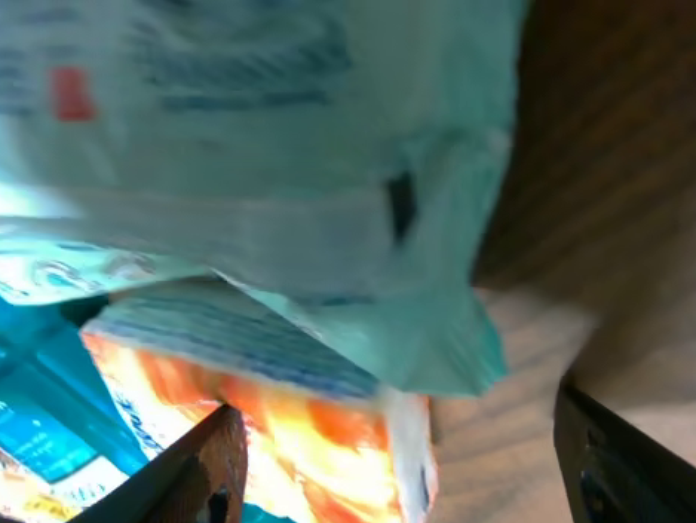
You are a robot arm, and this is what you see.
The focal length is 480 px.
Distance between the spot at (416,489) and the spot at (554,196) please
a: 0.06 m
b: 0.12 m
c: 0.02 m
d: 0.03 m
a
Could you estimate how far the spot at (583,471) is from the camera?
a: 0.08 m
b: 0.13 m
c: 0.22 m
a
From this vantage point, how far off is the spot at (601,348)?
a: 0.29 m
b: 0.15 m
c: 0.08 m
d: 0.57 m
c
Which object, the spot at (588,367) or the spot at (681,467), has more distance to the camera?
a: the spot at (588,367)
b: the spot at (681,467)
a
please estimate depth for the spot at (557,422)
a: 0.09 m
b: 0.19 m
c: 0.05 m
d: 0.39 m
a
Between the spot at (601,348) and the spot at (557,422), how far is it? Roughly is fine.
0.02 m
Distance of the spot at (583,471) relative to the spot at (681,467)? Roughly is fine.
0.02 m
